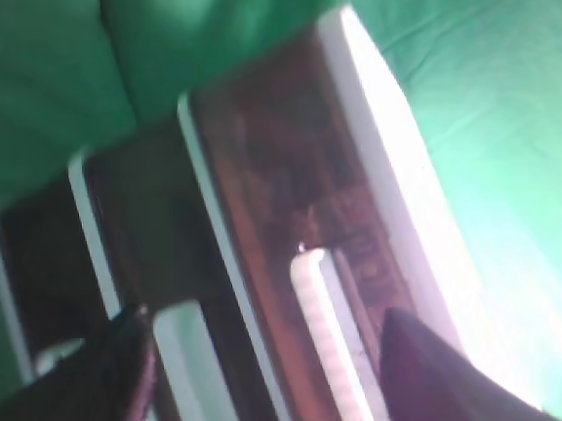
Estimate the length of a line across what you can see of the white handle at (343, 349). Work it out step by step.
Physical size: about 2.2 cm
Edge pixels: (319, 359), (363, 343)
Size in pixels = sqrt((363 - 319)^2 + (359 - 343)^2) = 47 px
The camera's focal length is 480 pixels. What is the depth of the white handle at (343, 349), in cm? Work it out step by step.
Depth = focal length * physical size / size in pixels = 480 * 2.2 / 47 = 22.5 cm
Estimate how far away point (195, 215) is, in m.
0.272
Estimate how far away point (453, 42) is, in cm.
43.7
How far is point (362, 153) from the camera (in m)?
0.231
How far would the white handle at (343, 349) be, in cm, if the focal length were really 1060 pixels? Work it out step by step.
Depth = focal length * physical size / size in pixels = 1060 * 2.2 / 47 = 49.6 cm
